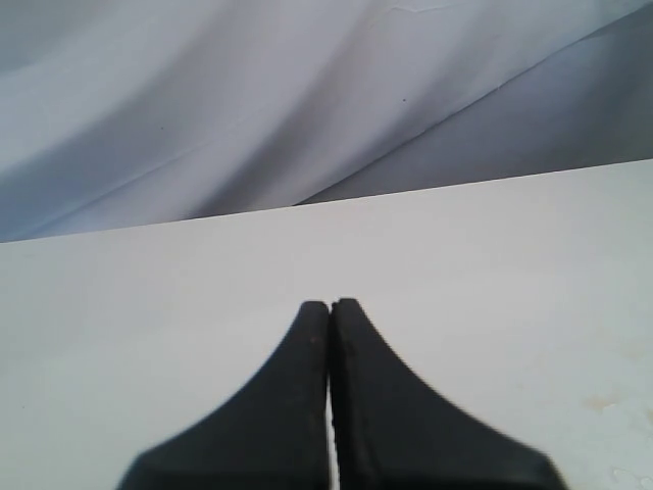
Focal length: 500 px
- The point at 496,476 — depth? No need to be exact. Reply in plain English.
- The estimated depth of the point at 496,476 from the camera is 5 cm.
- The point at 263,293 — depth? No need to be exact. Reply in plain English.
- The estimated depth of the point at 263,293 from the camera is 49 cm.
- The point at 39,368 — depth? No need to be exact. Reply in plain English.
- The estimated depth of the point at 39,368 from the camera is 43 cm.
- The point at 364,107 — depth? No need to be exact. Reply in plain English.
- The estimated depth of the point at 364,107 from the camera is 91 cm.
